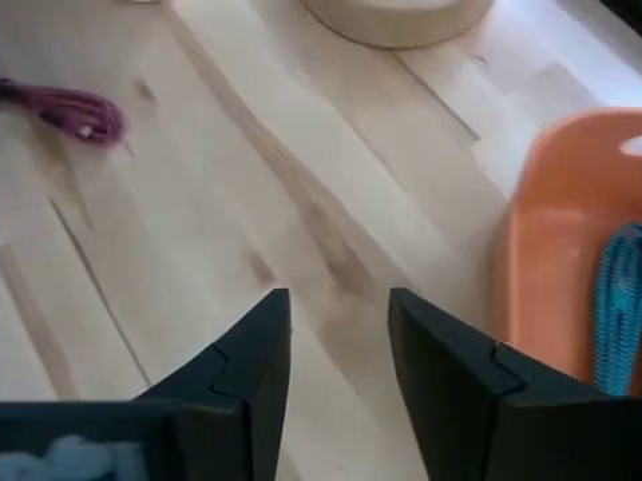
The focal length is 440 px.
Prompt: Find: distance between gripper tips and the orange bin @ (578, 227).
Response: 18.5 cm.

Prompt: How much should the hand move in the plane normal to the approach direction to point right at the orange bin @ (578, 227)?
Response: Right: 13.5 cm and down: 2.1 cm.

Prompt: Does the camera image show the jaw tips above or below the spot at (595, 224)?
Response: Below.

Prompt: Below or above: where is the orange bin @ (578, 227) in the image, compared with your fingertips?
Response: Above.

